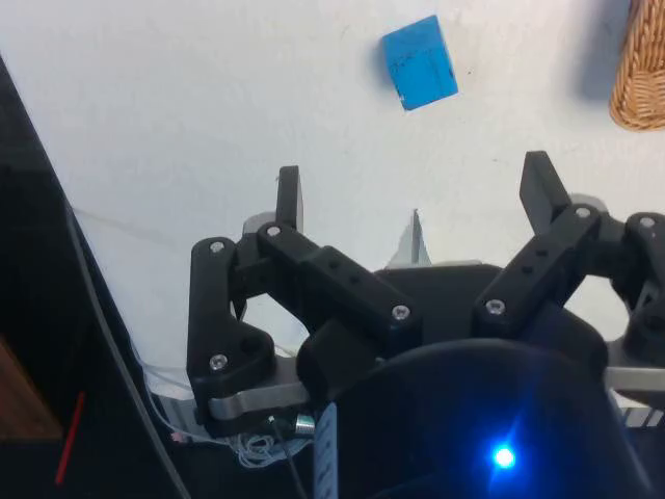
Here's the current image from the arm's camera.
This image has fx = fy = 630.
length of the blue cube	6.8 centimeters
breadth of the blue cube	4.7 centimeters
the blue cube z-depth	51.5 centimeters
